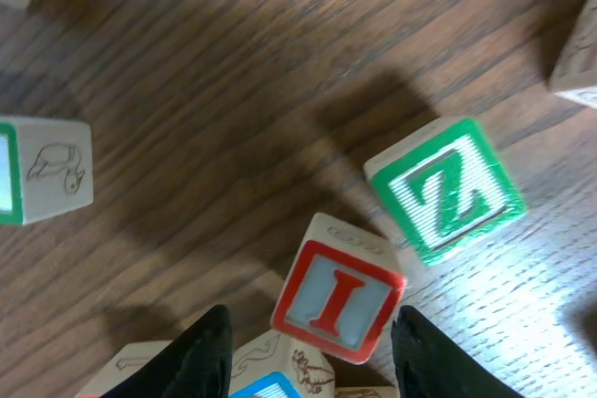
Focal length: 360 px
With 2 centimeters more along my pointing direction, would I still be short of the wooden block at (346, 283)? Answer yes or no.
no
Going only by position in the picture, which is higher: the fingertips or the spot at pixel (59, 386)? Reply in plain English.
The fingertips are higher in the picture.
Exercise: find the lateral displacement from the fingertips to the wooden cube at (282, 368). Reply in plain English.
The arm's lateral step to align the jaws with the wooden cube at (282, 368) is 0.7 centimeters left.
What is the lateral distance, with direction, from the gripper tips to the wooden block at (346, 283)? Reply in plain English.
In the left-right direction, the wooden block at (346, 283) is displaced from the claw by 1.1 centimeters right.
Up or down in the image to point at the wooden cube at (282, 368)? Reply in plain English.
For the jaws to point directly at the wooden cube at (282, 368), the camera frame direction is down.
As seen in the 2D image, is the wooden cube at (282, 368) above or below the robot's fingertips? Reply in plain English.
In the 2D image, the wooden cube at (282, 368) is below the robot's fingertips.
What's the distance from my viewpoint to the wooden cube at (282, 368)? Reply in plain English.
The distance between the lens and the wooden cube at (282, 368) is 10.7 centimeters.
